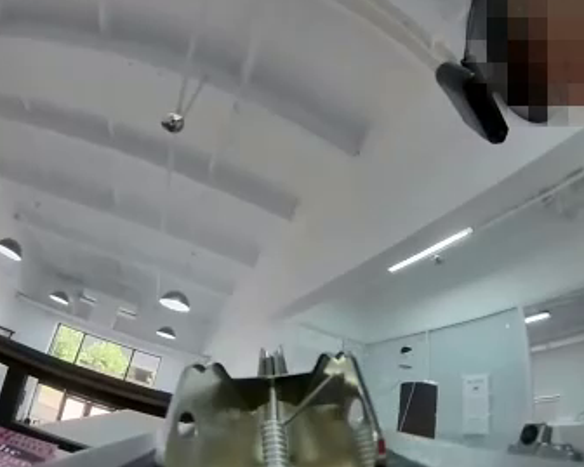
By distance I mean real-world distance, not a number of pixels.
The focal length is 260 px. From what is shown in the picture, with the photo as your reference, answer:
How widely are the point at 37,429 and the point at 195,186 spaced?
3.615 meters

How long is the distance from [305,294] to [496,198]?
6.239 ft

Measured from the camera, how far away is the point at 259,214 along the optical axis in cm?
413.9

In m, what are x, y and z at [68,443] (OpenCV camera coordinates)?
(-0.637, 0.560, 0.427)

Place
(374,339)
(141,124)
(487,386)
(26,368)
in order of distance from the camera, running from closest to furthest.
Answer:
(26,368) < (487,386) < (141,124) < (374,339)

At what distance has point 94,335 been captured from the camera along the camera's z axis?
19.609ft

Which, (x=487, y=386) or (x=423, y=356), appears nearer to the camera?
(x=487, y=386)

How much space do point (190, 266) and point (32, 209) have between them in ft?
11.869

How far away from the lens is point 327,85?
2.504m

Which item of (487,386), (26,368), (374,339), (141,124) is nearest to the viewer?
(26,368)

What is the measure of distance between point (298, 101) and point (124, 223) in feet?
12.336

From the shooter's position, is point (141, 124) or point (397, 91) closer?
point (397, 91)

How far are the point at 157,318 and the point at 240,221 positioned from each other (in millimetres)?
4370

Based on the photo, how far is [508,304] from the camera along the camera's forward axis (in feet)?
8.247

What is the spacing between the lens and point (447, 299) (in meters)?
3.223

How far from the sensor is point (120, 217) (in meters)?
4.068

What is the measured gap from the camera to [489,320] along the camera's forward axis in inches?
105.45

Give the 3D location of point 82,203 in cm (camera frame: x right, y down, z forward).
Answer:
(-354.3, -68.9, 380.9)

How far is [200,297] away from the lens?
6.049 metres

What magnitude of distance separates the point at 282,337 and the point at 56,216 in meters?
5.047

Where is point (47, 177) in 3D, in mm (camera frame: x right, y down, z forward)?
(-4178, -1235, 3598)

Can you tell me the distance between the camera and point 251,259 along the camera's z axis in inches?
191.50

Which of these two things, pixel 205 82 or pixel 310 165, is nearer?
pixel 205 82
